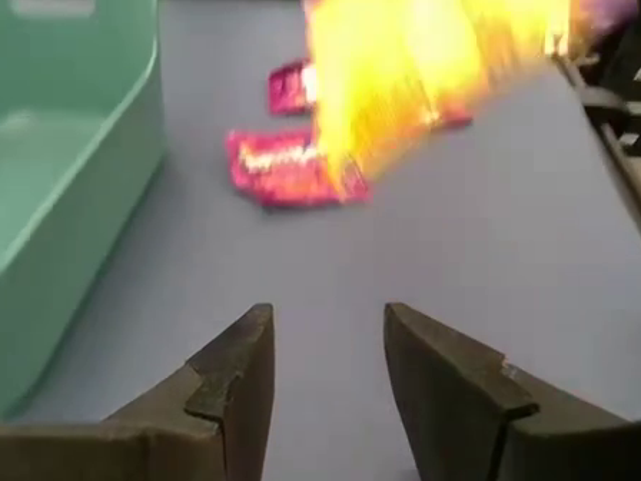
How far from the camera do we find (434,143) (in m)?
0.339

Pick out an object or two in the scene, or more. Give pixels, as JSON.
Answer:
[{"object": "held packet", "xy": [425, 67]}]

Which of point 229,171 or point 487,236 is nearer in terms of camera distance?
point 487,236

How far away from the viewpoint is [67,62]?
30.9cm

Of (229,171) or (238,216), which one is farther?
(229,171)

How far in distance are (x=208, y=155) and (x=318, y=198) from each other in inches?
3.58

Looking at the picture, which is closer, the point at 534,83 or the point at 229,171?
the point at 229,171

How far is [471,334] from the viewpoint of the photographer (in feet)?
0.758

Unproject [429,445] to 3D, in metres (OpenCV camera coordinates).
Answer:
(0.019, 0.037, 0.083)

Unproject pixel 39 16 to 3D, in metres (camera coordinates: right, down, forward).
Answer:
(-0.185, -0.147, 0.292)

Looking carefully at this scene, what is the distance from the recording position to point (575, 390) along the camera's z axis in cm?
21.3

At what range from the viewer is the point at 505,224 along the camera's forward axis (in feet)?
0.937

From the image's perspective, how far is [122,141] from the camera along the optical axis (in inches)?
9.05

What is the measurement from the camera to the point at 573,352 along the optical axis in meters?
0.226

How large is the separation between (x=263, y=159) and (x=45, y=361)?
0.177m

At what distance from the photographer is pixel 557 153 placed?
13.15 inches

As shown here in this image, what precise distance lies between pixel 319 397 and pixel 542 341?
112 millimetres

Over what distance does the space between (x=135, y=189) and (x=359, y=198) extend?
137 mm
